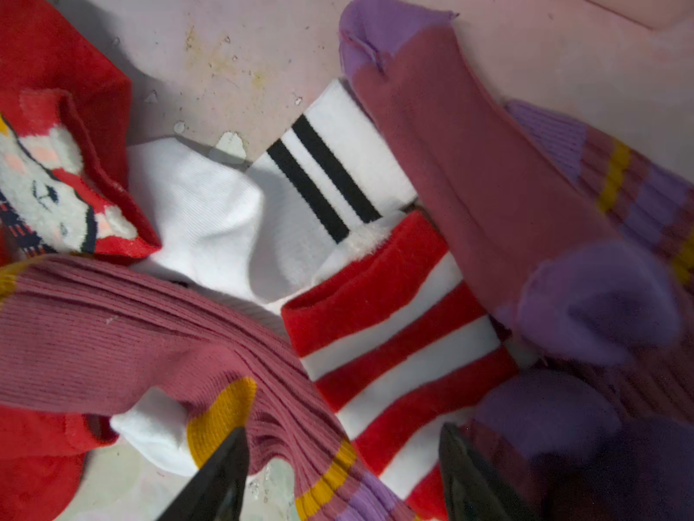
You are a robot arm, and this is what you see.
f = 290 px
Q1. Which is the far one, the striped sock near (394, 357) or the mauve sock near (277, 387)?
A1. the mauve sock

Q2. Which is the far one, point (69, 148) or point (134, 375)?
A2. point (134, 375)

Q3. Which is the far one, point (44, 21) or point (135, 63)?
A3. point (135, 63)

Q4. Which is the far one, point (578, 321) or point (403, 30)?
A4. point (403, 30)

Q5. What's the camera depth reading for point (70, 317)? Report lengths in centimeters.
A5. roughly 12.4 cm

